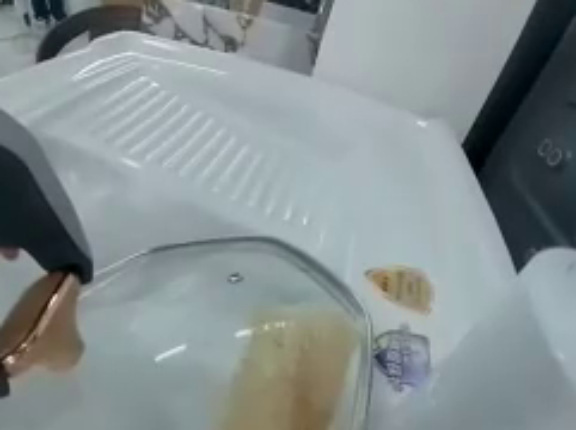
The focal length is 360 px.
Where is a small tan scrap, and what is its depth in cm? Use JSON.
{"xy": [400, 290], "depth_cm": 22.2}
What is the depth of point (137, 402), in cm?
28.1
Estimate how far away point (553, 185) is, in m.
0.356
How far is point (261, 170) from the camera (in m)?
0.358
